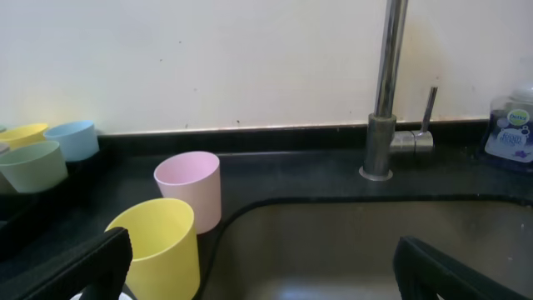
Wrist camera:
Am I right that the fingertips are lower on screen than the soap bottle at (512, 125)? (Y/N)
Y.
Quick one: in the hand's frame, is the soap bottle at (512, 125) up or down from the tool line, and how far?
The up/down move of the end effector in its own frame that lines it up with the soap bottle at (512, 125) is 7.2 centimetres down.
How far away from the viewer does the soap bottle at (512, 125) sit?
The soap bottle at (512, 125) sits about 37.8 centimetres away.
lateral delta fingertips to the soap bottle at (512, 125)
Just about 34.0 centimetres to the right.
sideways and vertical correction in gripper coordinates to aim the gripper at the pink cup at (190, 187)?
The alignment correction needed for the pink cup at (190, 187) in the gripper's own frame is 8.1 centimetres to the left and 9.2 centimetres down.
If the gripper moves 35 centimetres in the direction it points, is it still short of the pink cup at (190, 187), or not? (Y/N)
N
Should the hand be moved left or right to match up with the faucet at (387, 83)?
The faucet at (387, 83)? right.
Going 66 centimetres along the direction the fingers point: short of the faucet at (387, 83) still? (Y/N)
N
